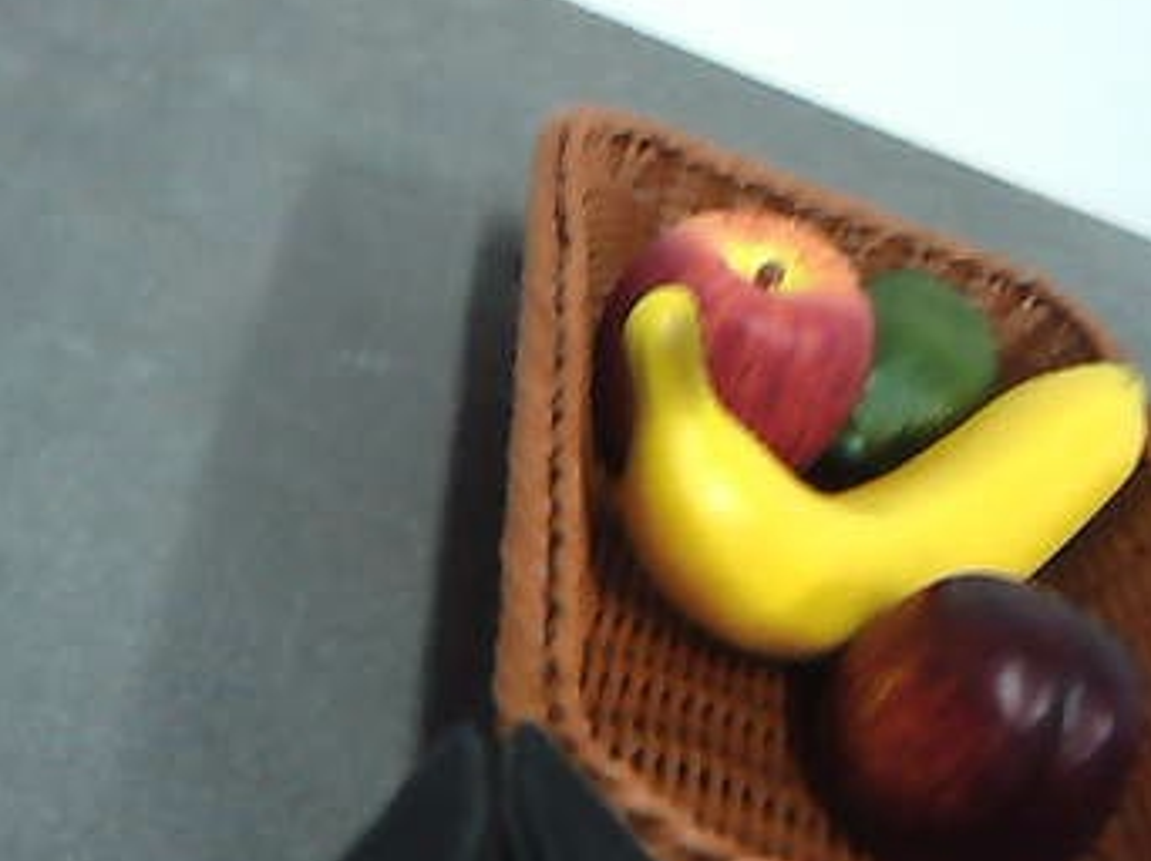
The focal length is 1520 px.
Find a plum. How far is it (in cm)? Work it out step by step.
Pixel: (974, 724)
Edges: (859, 839), (1104, 629)
Span in pixels = √((1104 − 859)² + (839 − 629)²) = 323 px
Actual span ≈ 6.7 cm
Distance from the camera = focal length × actual span / span in pixels = 1520 × 6.7 / 323 = 31.5 cm
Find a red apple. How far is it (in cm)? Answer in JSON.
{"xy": [755, 317], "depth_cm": 37.0}
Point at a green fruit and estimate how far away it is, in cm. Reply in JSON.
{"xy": [927, 368], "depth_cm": 41.7}
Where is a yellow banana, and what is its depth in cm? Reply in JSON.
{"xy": [839, 522], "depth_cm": 34.4}
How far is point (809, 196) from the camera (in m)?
0.471
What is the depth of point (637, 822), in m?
0.238
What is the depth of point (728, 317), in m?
0.367
